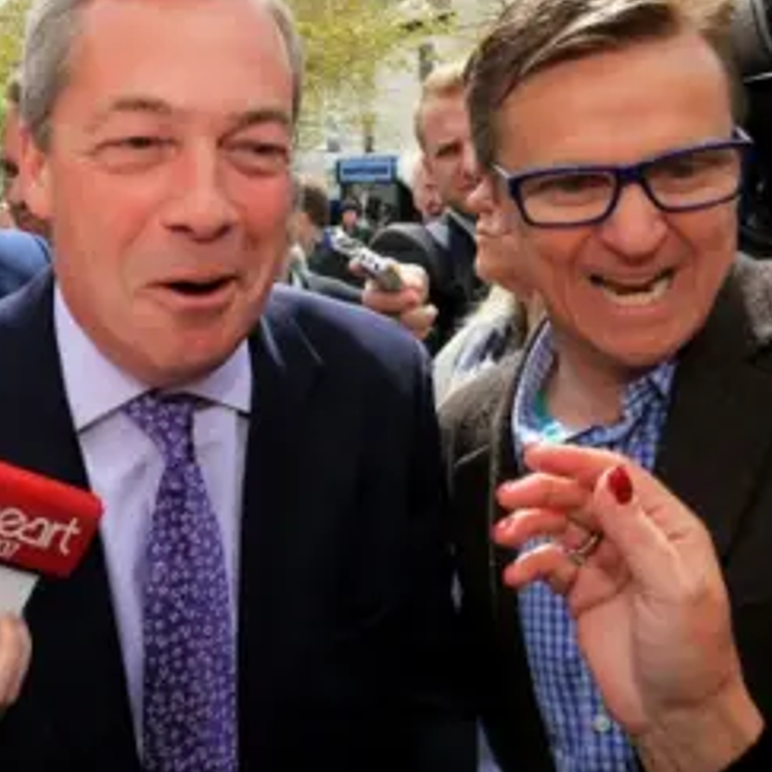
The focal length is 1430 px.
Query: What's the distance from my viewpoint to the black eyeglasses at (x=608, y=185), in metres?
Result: ~0.917 m
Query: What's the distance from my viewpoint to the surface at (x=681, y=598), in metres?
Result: ~0.726 m
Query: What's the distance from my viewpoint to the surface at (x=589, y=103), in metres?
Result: ~0.910 m
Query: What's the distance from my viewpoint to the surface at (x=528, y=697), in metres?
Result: ~0.903 m
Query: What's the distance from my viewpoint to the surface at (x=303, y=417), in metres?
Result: ~0.932 m
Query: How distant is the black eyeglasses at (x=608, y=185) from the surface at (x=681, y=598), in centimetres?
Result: ~29.9 cm
